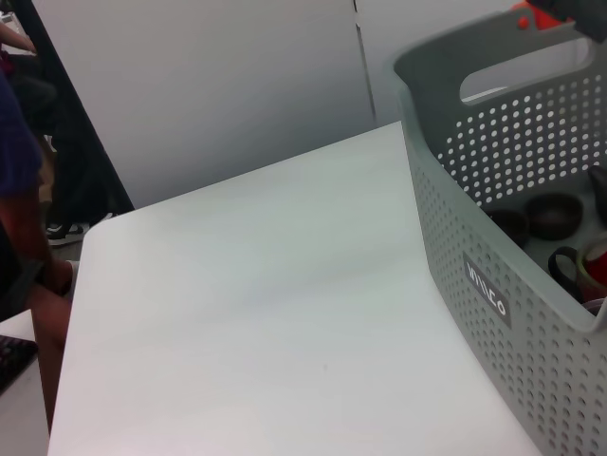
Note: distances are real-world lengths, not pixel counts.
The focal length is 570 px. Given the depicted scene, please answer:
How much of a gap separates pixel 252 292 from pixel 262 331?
0.056m

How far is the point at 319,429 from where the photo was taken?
0.405m

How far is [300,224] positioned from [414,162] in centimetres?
24.3

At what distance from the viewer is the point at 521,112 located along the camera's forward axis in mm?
477

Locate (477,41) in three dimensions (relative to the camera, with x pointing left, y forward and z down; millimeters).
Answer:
(-127, 437, -143)

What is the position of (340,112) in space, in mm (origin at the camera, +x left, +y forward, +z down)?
(-44, 826, -171)

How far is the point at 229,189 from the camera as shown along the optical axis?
721 millimetres

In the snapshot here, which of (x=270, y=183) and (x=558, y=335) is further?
(x=270, y=183)

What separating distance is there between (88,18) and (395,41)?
15.45 inches

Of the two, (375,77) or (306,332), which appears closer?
(306,332)

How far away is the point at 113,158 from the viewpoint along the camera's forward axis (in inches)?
32.33

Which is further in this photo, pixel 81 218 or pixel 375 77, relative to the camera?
pixel 81 218

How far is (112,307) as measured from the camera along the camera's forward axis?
0.584 m

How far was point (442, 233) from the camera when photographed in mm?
387

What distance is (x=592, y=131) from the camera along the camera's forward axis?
0.496 meters

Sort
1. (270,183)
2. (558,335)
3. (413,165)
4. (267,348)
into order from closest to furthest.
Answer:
1. (558,335)
2. (413,165)
3. (267,348)
4. (270,183)

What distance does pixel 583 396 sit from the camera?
10.36 inches

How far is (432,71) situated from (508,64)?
0.393 meters

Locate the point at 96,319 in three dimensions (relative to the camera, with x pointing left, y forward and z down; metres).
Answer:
(0.211, 0.574, 0.087)

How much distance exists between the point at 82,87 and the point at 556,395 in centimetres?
68.6

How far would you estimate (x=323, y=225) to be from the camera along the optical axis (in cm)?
60.5

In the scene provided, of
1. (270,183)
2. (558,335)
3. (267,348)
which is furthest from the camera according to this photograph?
(270,183)

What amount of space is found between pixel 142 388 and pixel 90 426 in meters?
0.048
